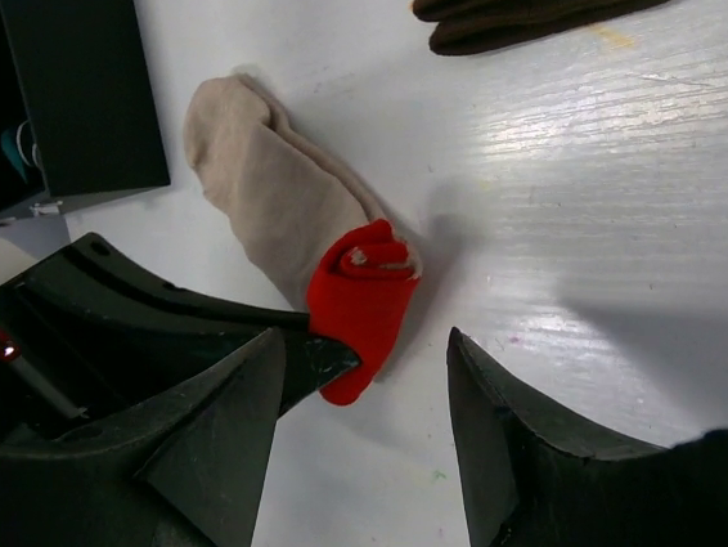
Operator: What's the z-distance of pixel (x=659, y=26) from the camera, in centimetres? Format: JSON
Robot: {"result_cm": 12.1}
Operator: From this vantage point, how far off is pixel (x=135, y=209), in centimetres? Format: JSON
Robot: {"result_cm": 43.3}
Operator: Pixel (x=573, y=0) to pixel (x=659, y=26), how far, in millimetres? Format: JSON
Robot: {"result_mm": 22}
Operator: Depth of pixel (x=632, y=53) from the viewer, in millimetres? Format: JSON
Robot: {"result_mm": 127}
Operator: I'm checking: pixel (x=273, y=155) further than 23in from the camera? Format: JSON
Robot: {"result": false}
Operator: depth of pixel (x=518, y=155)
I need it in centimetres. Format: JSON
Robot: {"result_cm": 15.7}
